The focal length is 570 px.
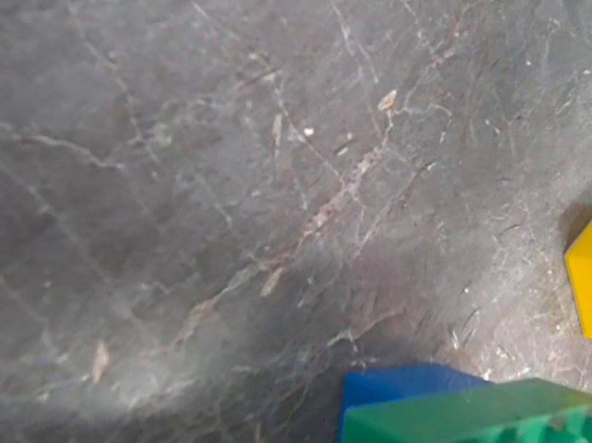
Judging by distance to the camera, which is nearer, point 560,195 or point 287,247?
point 287,247

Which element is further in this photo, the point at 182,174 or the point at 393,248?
the point at 393,248

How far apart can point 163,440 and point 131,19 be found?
6.6 centimetres

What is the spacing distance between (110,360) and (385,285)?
6.2 cm

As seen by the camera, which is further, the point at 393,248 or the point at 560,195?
the point at 560,195

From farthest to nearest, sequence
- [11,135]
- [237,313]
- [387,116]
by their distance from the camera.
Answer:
[387,116]
[237,313]
[11,135]

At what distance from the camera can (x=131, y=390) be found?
0.322ft

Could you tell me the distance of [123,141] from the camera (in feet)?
0.31

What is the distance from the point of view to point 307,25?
0.12 meters

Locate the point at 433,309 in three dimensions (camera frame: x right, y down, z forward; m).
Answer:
(0.036, 0.021, 0.142)

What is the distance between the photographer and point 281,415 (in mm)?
116

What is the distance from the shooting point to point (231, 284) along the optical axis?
0.11 meters

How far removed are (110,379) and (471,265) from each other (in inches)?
3.74

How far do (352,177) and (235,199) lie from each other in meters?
0.03

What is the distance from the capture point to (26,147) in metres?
0.09

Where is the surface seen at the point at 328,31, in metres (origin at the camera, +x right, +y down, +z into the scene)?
(0.007, -0.037, 0.118)

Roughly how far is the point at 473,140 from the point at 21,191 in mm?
107

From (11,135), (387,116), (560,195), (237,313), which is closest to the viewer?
(11,135)

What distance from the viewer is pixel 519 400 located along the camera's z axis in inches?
4.50

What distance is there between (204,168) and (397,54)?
5.5cm

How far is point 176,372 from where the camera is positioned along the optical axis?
103mm

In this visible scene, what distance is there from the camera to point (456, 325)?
148 millimetres

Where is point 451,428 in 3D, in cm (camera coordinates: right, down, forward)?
(2.7, 3.3, 9.6)
